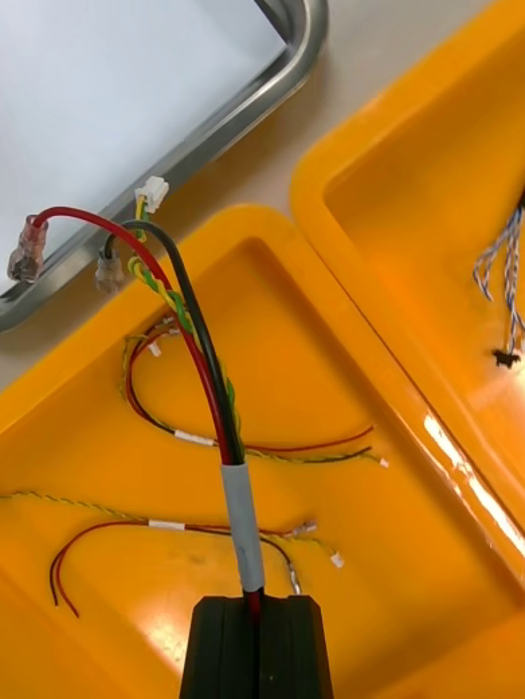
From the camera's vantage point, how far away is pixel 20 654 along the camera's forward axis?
1.072ft

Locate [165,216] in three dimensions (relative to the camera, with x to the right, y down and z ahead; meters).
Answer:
(-0.055, -0.075, 0.301)

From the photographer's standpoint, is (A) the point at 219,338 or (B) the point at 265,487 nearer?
(A) the point at 219,338

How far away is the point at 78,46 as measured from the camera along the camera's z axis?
276 mm

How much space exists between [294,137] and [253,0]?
0.228 ft

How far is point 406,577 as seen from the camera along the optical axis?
0.349m

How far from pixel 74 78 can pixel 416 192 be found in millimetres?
194

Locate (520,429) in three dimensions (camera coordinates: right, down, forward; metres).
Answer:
(0.158, 0.050, 0.324)

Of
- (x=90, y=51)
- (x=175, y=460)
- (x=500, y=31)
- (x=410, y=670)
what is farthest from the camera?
(x=410, y=670)

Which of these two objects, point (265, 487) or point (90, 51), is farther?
point (265, 487)

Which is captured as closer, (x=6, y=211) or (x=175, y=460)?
(x=6, y=211)

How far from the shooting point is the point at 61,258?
285 mm

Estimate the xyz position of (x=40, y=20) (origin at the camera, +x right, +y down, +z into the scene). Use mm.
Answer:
(-115, -171, 274)

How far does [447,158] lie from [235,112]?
119 mm

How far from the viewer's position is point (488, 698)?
1.058ft

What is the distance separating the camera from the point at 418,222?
298 mm

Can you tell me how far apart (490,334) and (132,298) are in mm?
206

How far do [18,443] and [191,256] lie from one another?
18.1 centimetres

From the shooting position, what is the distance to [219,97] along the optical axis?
0.281 metres

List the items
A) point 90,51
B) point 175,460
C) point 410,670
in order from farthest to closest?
point 410,670 > point 175,460 > point 90,51

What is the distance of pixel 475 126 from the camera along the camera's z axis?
11.25 inches

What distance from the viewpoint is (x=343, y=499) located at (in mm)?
336

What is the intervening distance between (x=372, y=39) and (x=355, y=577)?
32.2 centimetres
